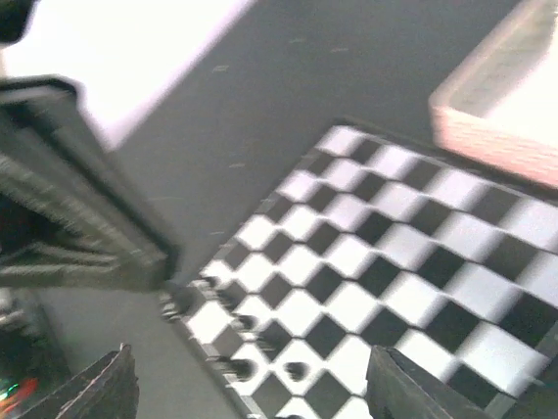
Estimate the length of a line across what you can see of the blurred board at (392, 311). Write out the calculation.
Actual span ≈ 26.0 cm
Edges: (269, 196), (502, 414)
Apparent span = sqrt((502 - 269)^2 + (414 - 196)^2) = 319 px
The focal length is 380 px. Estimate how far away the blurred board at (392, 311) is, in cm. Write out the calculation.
Distance from the camera = focal length * actual span / apparent span = 380 * 26.0 / 319 = 31.0 cm
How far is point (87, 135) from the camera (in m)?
0.14
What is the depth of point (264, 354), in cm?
31.7
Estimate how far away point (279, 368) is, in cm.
30.5
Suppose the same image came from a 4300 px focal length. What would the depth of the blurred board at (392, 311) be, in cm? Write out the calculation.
Distance from the camera = focal length * actual span / apparent span = 4300 * 26.0 / 319 = 350.5 cm
